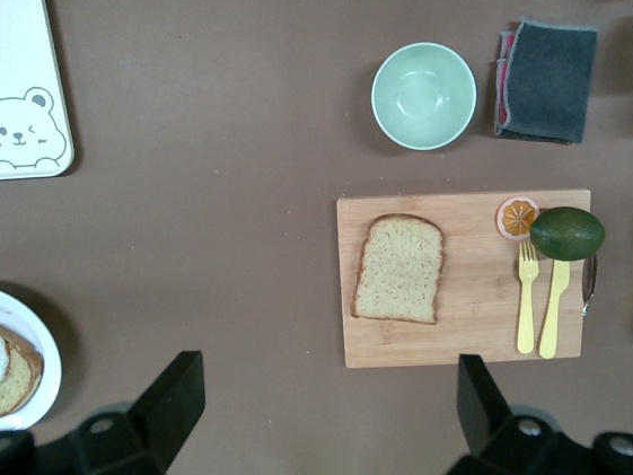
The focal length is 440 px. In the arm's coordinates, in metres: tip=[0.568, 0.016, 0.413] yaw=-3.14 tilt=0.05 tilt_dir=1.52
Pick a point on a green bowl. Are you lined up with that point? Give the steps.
Green bowl: pixel (424, 88)
Spot straight below the gripper: (353, 202)
Gap right in the image ≈ 0.089 m
Gap up in the image ≈ 0.141 m
Image right, in the arm's axes = (cos(yaw), sin(yaw)) = (cos(-3.14), sin(-3.14)) = (-1.000, -0.002)
Image up, in the arm's axes = (-sin(yaw), cos(yaw)) = (0.002, -1.000)
Move = gap right × image right + gap up × image up = 0.089 × (-1.000, -0.002) + 0.141 × (0.002, -1.000) = (-0.089, -0.141) m
Goal = tip + move = (0.568, 0.016) + (-0.089, -0.141) = (0.479, -0.125) m
Distance to move = √((-0.089)² + (-0.141)²) = 0.167 m
Lined up (within 0.02 m)? 0.167 ≥ 0.02, so no
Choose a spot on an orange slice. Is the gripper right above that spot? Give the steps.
Orange slice: pixel (517, 212)
Spot straight below the gripper: (353, 202)
Gap right in the image ≈ 0.210 m
Gap up in the image ≈ -0.014 m
Image right, in the arm's axes = (cos(yaw), sin(yaw)) = (cos(-3.14), sin(-3.14)) = (-1.000, -0.002)
Image up, in the arm's axes = (-sin(yaw), cos(yaw)) = (0.002, -1.000)
Move = gap right × image right + gap up × image up = 0.210 × (-1.000, -0.002) + (-0.014) × (0.002, -1.000) = (-0.210, 0.014) m
Goal = tip + move = (0.568, 0.016) + (-0.210, 0.014) = (0.358, 0.030) m
Distance to move = √((-0.210)² + 0.014²) = 0.210 m
Lined up (within 0.02 m)? 0.210 ≥ 0.02, so no
